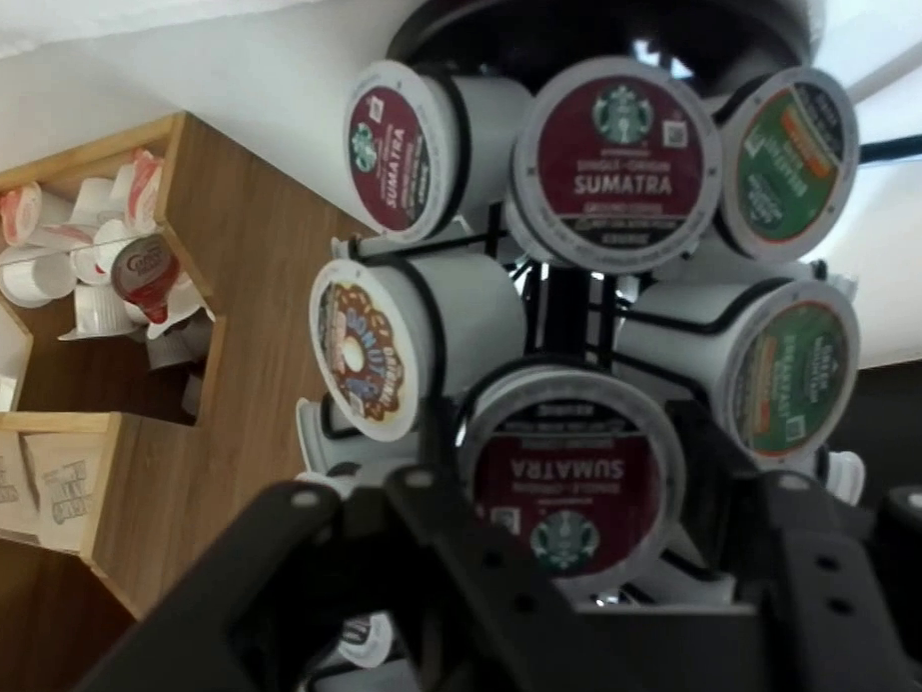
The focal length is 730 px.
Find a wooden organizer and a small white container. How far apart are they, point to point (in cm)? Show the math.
Wooden organizer: at (247, 223), depth: about 34.9 cm
Small white container: at (407, 133), depth: about 18.0 cm
Difference in the image plane: about 8.0 cm
Depth difference = 34.9 - 18.0 = 16.9 cm
Straight-line distance = sqrt(difference in the image plane^2 + depth difference^2) = sqrt(8.0^2 + 16.9^2) = 18.7 cm
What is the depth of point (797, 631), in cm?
8.0
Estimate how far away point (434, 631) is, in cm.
10.4
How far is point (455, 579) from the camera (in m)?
0.091
